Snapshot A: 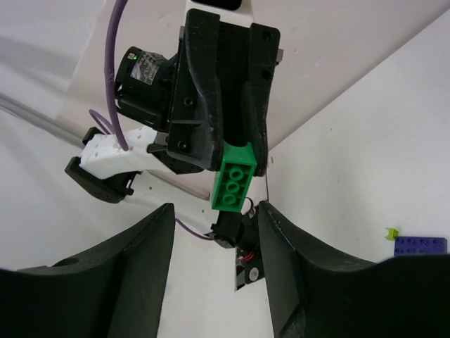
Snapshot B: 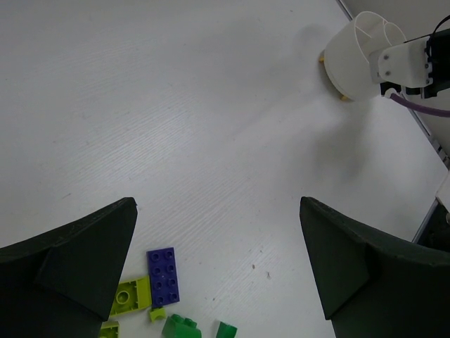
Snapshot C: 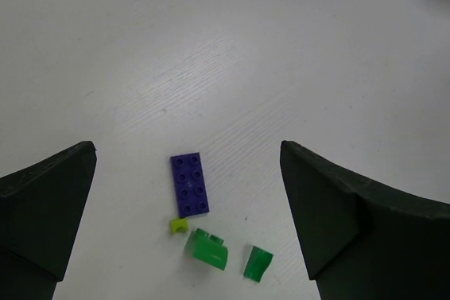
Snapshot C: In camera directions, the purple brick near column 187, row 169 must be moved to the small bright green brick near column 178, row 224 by 0.9 cm left, 5.1 cm down and 2.1 cm back.
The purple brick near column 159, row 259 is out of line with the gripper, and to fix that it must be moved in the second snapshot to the right.
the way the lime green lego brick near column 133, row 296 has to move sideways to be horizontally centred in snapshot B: right.
